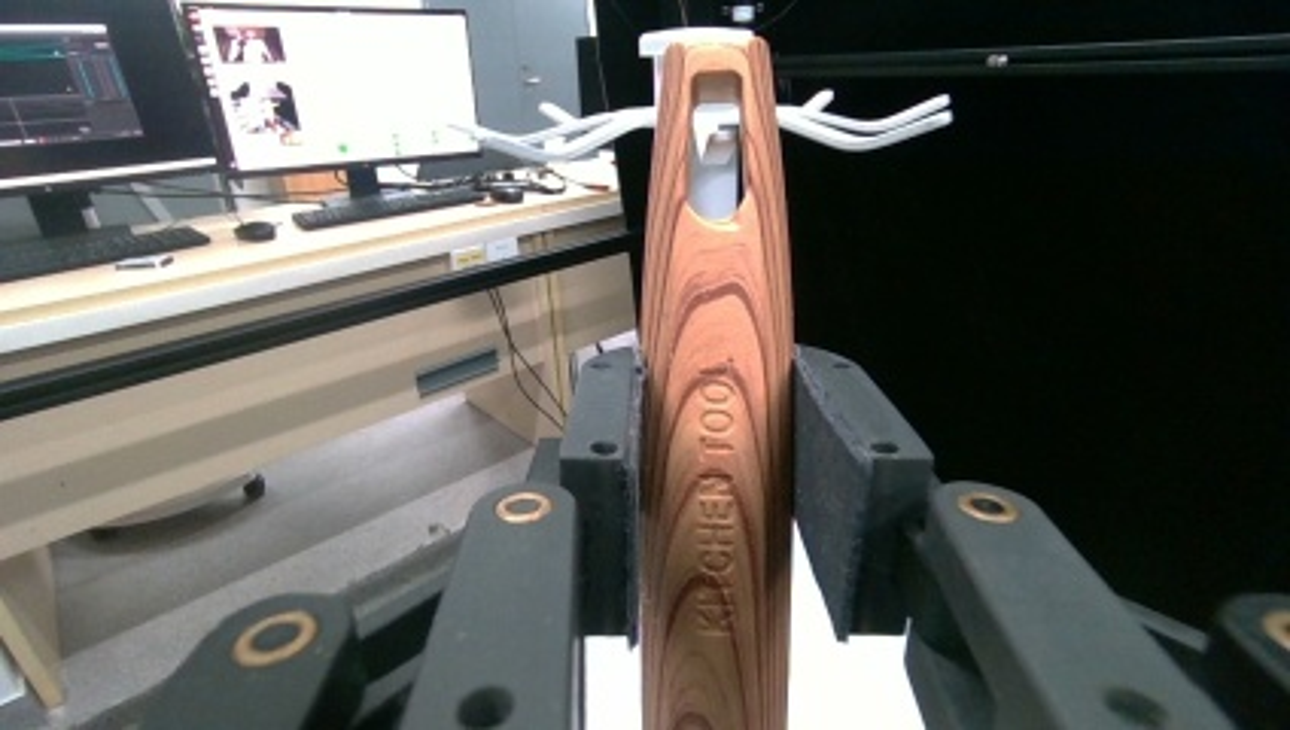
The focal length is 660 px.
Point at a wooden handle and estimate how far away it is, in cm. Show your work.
Pixel: (719, 287)
Opposite edges: (649, 384), (789, 384)
Size in pixels = 789 − 649 = 140 px
Real size ≈ 2.0 cm
Depth = focal length × real size ÷ size in pixels = 660 × 2.0 ÷ 140 = 9.4 cm
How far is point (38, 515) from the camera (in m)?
1.13
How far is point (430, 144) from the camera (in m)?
1.71
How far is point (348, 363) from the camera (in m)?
1.41
